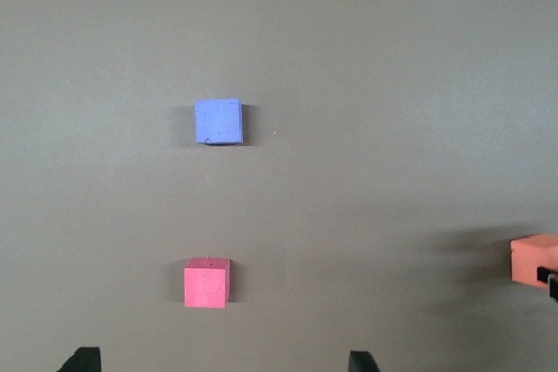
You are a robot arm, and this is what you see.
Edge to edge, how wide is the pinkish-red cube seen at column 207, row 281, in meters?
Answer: Roughly 0.068m.
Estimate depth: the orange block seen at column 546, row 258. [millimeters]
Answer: Roughly 573mm.
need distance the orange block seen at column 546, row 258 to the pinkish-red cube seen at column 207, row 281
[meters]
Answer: Roughly 0.473m.
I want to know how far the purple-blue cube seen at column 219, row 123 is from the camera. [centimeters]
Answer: Roughly 57.7cm.
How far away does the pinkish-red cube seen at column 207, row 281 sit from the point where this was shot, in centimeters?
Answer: Roughly 60.9cm.
